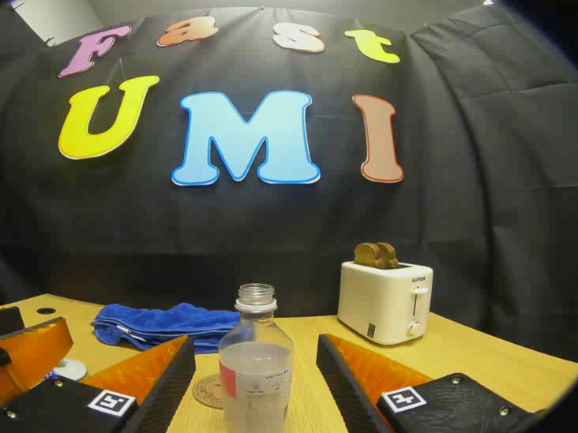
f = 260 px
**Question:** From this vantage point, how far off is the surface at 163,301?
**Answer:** About 50cm.

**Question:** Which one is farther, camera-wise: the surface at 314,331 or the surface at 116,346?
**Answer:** The surface at 314,331 is deeper.

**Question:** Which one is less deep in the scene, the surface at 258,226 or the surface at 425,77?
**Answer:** The surface at 258,226 is closer.

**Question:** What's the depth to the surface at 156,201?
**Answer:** 51cm or so.

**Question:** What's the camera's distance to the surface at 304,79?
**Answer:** Depth: 60cm.

